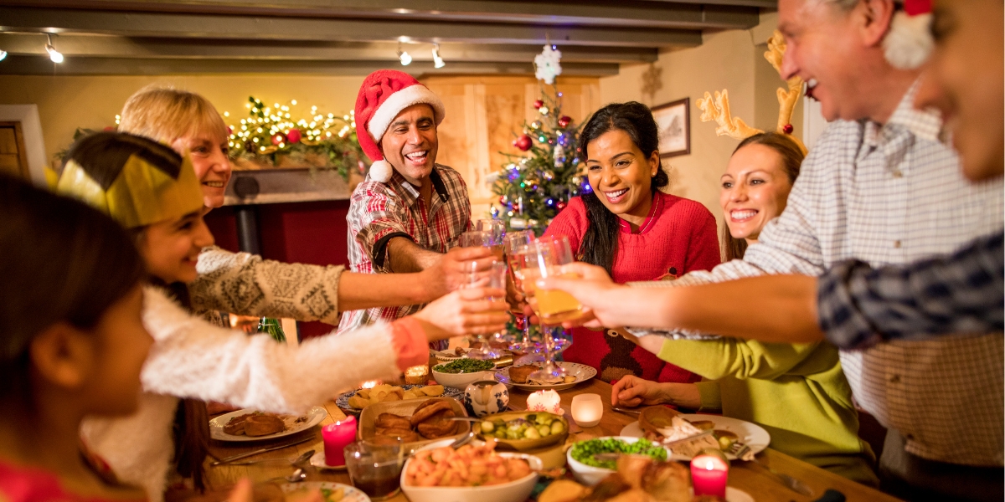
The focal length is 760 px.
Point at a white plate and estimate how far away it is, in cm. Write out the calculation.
Position in the image: (720, 422)
Edges: (622, 428), (769, 435)
Apparent size = √((769 - 622)² + (435 - 428)²) = 147 px
Actual size ≈ 24.0 cm
Distance from the camera = focal length · actual size / apparent size = 760 · 24.0 / 147 = 124.1 cm
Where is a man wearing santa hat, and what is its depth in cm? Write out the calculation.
Position in the image: (405, 192)
Edges: (395, 70), (411, 313)
Apparent size = √((411 - 395)² + (313 - 70)²) = 244 px
Actual size ≈ 64.6 cm
Distance from the camera = focal length · actual size / apparent size = 760 · 64.6 / 244 = 201.2 cm
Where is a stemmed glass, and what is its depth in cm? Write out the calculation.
Position in the image: (548, 298)
Edges: (548, 237), (552, 381)
Apparent size = √((552 - 548)² + (381 - 237)²) = 144 px
Actual size ≈ 23.4 cm
Distance from the camera = focal length · actual size / apparent size = 760 · 23.4 / 144 = 123.5 cm
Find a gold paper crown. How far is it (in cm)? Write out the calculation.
Position in the image: (134, 184)
Edges: (60, 175), (201, 192)
Apparent size = √((201 - 60)² + (192 - 175)²) = 142 px
Actual size ≈ 19.9 cm
Distance from the camera = focal length · actual size / apparent size = 760 · 19.9 / 142 = 106.5 cm
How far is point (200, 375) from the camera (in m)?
1.014
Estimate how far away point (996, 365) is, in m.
1.093
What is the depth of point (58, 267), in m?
0.812
